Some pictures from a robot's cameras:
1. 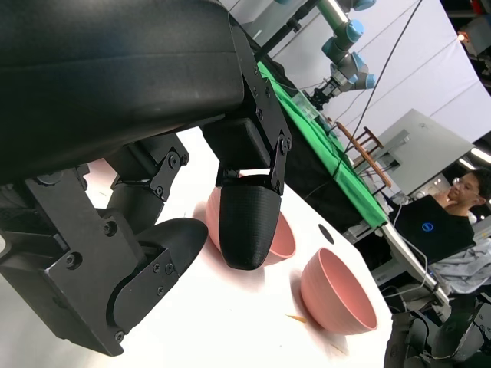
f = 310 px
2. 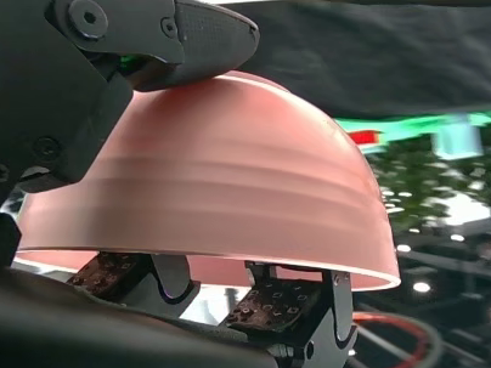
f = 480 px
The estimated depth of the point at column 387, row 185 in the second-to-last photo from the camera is 4.2 ft.
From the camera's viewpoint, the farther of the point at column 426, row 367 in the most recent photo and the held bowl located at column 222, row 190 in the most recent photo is the point at column 426, row 367 in the most recent photo.
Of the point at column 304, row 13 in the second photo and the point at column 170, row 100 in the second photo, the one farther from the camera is the point at column 304, row 13 in the second photo.
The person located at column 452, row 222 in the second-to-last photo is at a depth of 5.1 ft.
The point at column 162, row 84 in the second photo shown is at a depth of 0.4 ft.
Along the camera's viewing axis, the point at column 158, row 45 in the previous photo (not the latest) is 0.2 ft out.
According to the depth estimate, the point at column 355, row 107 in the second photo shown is 2.9 ft from the camera.
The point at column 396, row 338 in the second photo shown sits 16.3 ft from the camera.
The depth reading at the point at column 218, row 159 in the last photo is 0.4 ft.
